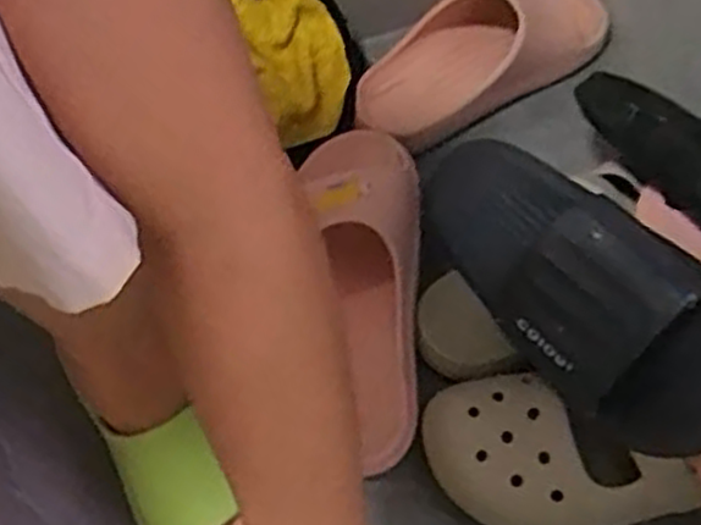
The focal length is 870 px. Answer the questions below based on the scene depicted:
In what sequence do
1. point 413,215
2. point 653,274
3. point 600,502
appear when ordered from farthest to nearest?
1. point 413,215
2. point 600,502
3. point 653,274

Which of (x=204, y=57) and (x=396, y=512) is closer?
(x=204, y=57)

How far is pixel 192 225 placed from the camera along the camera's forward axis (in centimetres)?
28.5

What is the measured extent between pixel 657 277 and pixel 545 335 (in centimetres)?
6.8

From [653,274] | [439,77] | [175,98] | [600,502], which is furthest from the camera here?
[439,77]

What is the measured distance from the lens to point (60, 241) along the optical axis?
0.866 feet

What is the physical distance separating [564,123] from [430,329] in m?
0.226

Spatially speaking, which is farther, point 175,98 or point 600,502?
point 600,502

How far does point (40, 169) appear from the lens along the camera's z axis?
25.5cm

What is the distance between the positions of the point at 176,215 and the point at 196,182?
0.013 metres

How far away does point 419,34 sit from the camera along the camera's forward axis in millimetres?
731

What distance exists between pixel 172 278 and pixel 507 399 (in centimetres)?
30.5

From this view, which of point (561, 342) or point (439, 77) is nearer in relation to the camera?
point (561, 342)

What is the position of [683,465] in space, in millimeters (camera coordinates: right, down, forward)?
(195, 119, 511)

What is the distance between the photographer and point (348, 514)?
376 millimetres

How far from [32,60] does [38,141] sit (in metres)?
0.023

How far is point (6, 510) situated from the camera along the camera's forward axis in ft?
1.866

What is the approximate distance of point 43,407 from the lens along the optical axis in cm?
61.6

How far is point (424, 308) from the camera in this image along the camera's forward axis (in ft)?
2.012

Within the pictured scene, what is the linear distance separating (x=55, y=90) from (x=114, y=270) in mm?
58

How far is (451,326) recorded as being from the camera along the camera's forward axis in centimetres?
60.1

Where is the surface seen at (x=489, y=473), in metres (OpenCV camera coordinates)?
(0.086, 0.130, 0.536)

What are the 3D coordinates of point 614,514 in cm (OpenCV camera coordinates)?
(16.2, 15.5, 53.4)
